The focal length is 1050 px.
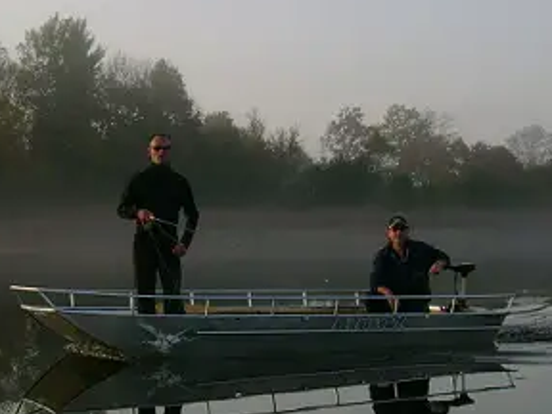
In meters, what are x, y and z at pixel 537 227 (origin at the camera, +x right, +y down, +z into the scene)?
(19.38, 1.52, 78.56)

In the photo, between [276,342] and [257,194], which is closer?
[276,342]

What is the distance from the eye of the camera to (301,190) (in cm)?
7613

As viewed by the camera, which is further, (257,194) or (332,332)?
(257,194)

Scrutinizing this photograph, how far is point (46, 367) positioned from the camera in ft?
48.9

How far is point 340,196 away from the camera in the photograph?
76.1m

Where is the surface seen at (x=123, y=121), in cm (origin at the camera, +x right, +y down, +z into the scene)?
(-1065, -595, 7316)

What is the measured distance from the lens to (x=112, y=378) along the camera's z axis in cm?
1358

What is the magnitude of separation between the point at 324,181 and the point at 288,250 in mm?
14390

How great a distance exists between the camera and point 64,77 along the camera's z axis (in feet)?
234

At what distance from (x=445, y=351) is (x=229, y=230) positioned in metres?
51.9

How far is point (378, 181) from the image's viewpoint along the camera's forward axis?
3084 inches

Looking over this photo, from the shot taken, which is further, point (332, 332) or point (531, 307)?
point (531, 307)

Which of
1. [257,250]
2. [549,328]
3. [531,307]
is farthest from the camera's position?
[257,250]

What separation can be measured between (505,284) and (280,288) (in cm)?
758

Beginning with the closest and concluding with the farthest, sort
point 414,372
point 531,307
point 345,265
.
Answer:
point 414,372, point 531,307, point 345,265

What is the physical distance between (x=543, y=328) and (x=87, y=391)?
370 inches

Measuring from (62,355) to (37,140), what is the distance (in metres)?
55.9

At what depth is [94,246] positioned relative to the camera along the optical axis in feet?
205

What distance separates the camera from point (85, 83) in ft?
235

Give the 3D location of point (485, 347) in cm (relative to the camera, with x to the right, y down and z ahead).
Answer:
(328, 221, 1643)

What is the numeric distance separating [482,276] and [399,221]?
71.2 feet

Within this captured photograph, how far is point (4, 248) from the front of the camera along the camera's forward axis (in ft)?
196
